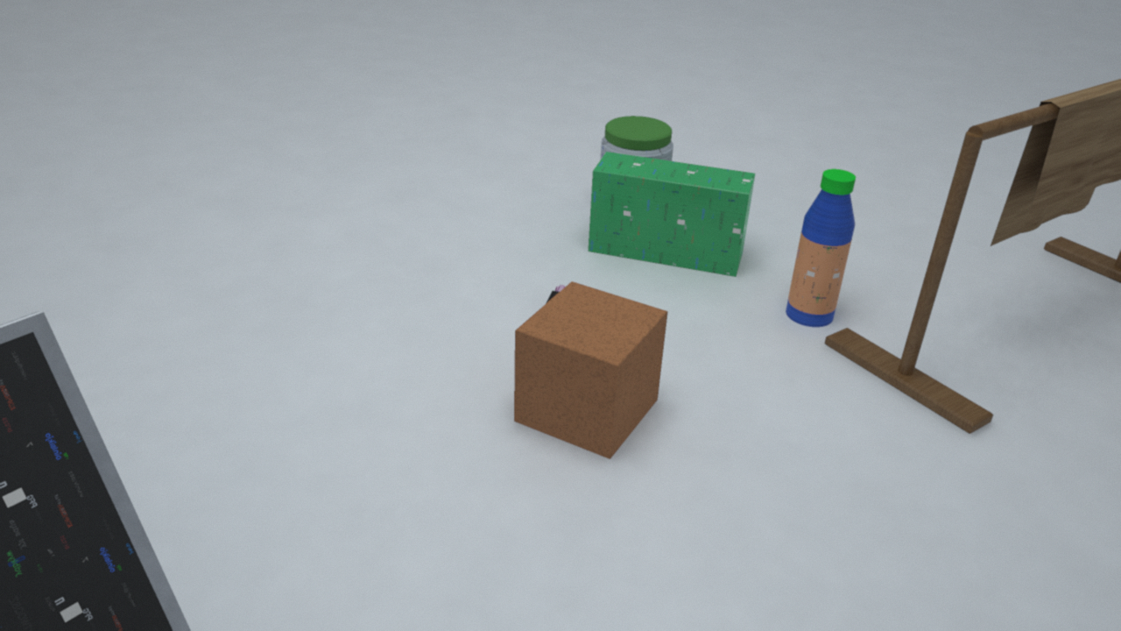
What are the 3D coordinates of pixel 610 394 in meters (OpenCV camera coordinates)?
(0.038, 0.060, 0.688)

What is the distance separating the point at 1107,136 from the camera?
813mm

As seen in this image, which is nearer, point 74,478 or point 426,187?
point 74,478

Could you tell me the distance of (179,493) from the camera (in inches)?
26.44

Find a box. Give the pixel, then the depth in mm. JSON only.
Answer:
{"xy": [670, 212], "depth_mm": 964}

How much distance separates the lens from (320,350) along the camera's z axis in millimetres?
834

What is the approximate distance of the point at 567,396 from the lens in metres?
0.712

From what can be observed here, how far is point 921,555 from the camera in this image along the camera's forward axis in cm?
64.6

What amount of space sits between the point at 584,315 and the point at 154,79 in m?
1.073

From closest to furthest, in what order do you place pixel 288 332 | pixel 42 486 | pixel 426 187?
pixel 42 486 → pixel 288 332 → pixel 426 187

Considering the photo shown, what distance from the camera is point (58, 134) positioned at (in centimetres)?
125.4

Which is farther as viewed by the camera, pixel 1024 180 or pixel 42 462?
pixel 1024 180

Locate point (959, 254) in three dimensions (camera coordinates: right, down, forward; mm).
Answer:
(461, -70, 1045)

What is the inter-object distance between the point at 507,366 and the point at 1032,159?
0.499 meters

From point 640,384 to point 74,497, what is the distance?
408 mm

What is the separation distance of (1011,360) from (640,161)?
1.383ft

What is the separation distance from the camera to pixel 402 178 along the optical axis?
1170 millimetres

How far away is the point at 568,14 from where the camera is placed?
75.63 inches
